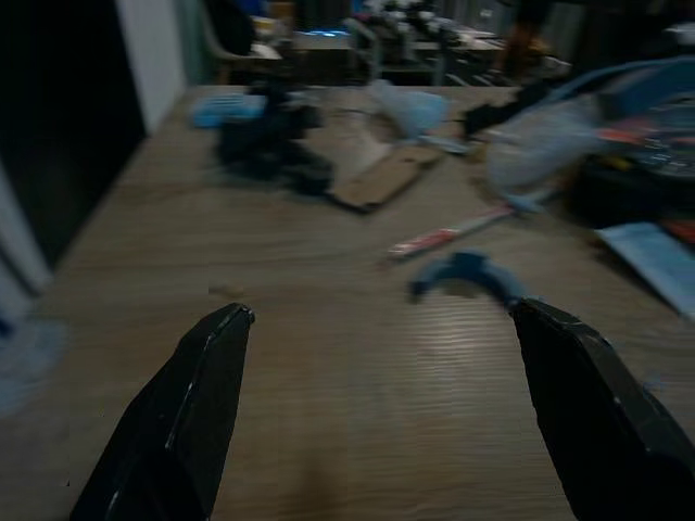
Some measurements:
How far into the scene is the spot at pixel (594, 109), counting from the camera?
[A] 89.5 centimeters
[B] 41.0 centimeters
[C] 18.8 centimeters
B
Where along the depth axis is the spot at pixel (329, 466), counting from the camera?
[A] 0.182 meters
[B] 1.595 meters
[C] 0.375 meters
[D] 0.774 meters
A
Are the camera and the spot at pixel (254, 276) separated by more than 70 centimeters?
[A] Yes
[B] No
B
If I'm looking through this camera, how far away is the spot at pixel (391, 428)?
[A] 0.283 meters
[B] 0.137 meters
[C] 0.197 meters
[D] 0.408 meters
C
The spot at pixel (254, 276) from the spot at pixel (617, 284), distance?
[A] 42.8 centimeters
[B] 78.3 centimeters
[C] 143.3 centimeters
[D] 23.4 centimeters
D
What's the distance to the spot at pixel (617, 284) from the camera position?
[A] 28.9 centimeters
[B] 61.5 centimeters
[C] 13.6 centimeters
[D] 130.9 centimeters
A
